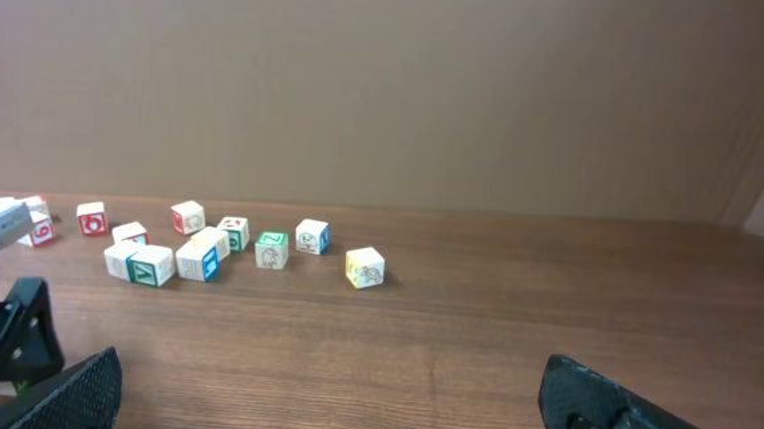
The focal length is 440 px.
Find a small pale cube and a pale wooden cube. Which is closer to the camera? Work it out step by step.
Small pale cube: at (366, 263), depth ≈ 44.2 cm
Pale wooden cube: at (312, 229), depth ≈ 50.3 cm
Compare the depths: 44.2 < 50.3
Closer: small pale cube
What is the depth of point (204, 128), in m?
0.604
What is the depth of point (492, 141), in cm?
58.5
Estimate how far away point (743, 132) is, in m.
0.558
